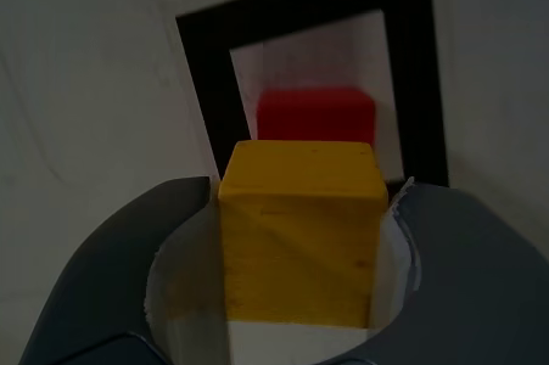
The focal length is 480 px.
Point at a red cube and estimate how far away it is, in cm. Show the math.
Location: (317, 113)
Endpoints: (257, 109), (375, 118)
Span in pixels = sqrt((375 - 257)^2 + (118 - 109)^2) = 118 px
True span: about 4.9 cm
Depth = focal length * true span / span in pixels = 480 * 4.9 / 118 = 19.9 cm
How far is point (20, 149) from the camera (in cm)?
22.4
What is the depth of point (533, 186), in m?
0.202
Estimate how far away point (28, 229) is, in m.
0.242
